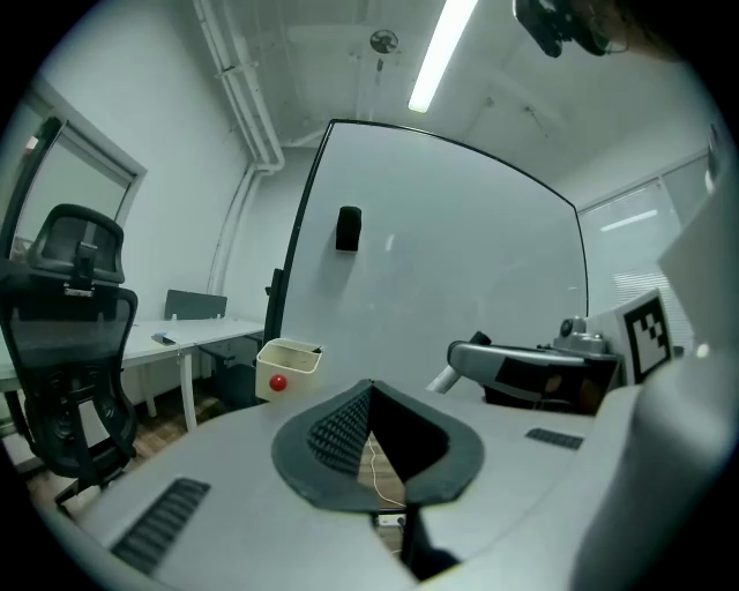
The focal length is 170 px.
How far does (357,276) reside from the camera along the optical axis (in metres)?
0.408

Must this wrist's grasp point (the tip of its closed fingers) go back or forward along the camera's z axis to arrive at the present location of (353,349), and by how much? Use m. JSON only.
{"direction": "forward", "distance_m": 0.286}

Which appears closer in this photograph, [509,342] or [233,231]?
[509,342]

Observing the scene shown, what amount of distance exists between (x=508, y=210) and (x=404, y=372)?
607 mm

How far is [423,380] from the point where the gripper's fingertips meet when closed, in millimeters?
353

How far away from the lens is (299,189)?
198.0 centimetres

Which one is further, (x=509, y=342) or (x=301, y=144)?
(x=301, y=144)

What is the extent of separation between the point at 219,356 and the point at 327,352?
874 millimetres

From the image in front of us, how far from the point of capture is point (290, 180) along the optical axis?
78.04 inches

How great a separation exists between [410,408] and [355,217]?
39.0cm

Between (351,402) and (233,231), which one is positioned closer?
(351,402)

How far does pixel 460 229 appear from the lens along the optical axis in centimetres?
43.5

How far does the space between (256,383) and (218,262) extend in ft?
6.808

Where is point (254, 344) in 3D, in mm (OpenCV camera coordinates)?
(-1095, 473, 1466)

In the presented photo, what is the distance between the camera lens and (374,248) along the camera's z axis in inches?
16.35

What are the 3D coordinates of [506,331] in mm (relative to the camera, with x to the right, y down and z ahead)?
(397, 106, 423)

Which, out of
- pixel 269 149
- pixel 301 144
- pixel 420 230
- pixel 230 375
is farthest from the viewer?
pixel 301 144

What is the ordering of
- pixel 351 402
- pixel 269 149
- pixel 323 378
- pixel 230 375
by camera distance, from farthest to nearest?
1. pixel 269 149
2. pixel 230 375
3. pixel 323 378
4. pixel 351 402

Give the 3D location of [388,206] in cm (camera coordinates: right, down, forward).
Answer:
(5.1, -23.5, 42.7)

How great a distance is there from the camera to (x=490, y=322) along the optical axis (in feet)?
1.381

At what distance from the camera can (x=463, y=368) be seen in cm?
12.0

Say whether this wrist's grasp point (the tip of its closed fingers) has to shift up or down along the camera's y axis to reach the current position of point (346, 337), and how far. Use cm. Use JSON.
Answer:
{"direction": "down", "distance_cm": 4.5}

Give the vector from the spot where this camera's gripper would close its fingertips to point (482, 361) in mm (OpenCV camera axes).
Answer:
(75, -4, 1)

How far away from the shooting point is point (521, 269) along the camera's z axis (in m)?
0.442

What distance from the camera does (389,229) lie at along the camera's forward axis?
422mm

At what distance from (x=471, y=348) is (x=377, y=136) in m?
0.650

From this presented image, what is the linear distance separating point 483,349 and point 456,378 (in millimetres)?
37
